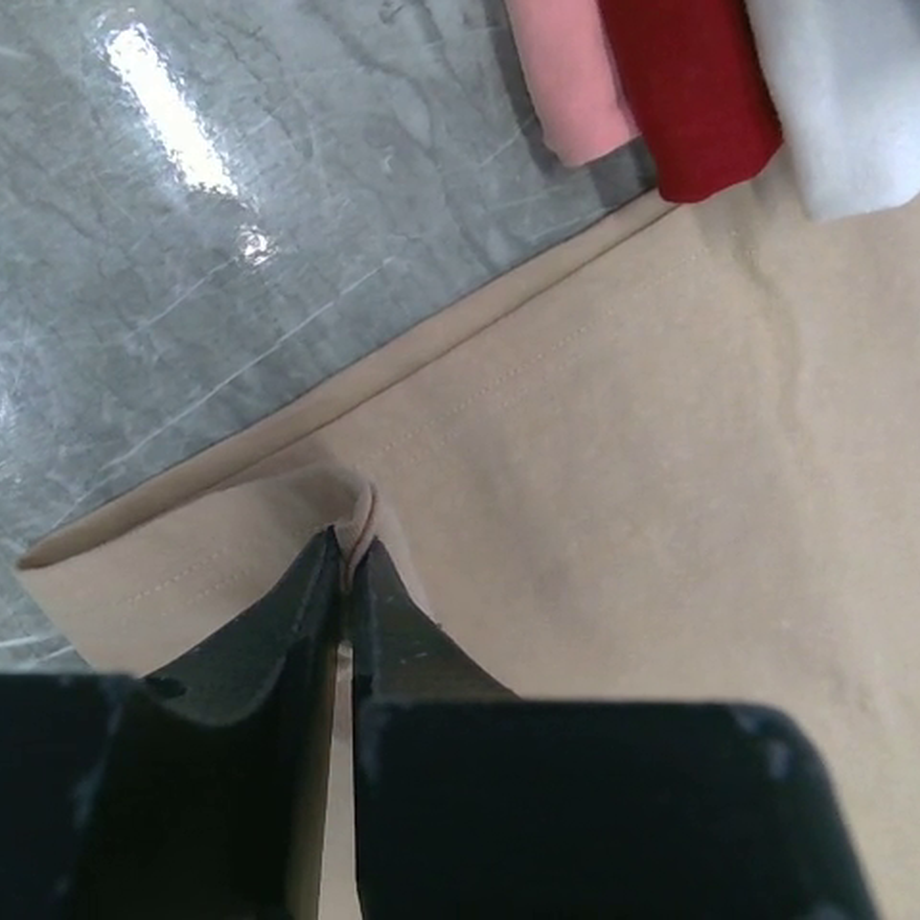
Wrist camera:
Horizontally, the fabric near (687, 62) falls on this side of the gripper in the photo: right
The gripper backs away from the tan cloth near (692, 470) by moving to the left.
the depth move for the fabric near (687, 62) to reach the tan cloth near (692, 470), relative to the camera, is farther
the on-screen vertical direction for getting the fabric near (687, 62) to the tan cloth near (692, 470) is down
